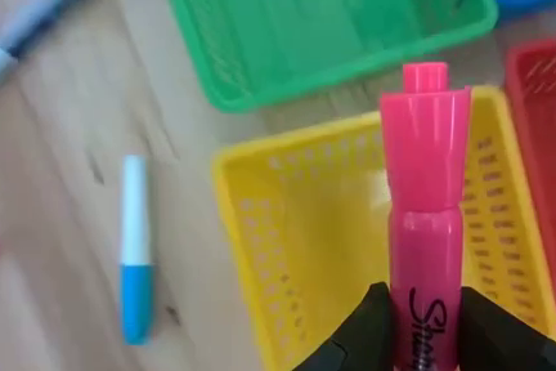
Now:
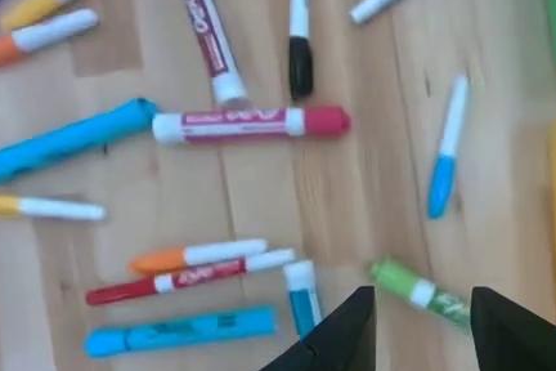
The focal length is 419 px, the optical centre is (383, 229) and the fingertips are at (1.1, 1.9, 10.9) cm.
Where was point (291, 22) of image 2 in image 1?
out of view
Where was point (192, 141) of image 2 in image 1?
out of view
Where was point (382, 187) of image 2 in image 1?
[63, 316]
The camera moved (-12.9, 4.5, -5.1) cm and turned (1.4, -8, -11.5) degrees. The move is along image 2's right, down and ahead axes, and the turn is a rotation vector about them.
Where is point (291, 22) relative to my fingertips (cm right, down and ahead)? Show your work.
Same point in image 1: out of view, so can't triangulate
Depth by eye: about 25.9 cm
Right of the camera = (x - centre x) * depth / focal length = (291 - 383) * 25.9 / 419 = -5.7 cm
Down from the camera = (y - centre y) * depth / focal length = (22 - 229) * 25.9 / 419 = -12.8 cm
From the fingertips = (right, down, depth) - fingertips = (-5.7, -12.8, 25.9) - (1.1, 1.9, 10.9) = (-6.8, -14.7, 15.0) cm
If I closed now, would that point be between the fingertips? no
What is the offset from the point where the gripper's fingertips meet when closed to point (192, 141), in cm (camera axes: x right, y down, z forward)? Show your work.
Same point in image 1: out of view, so can't triangulate
Depth by eye: about 26.0 cm
Right of the camera = (x - centre x) * depth / focal length = (192 - 383) * 26.0 / 419 = -11.9 cm
Down from the camera = (y - centre y) * depth / focal length = (141 - 229) * 26.0 / 419 = -5.5 cm
From the fingertips = (right, down, depth) - fingertips = (-11.9, -5.5, 26.0) - (1.1, 1.9, 10.9) = (-13.0, -7.4, 15.1) cm
If I closed now, would that point be between the fingertips? no
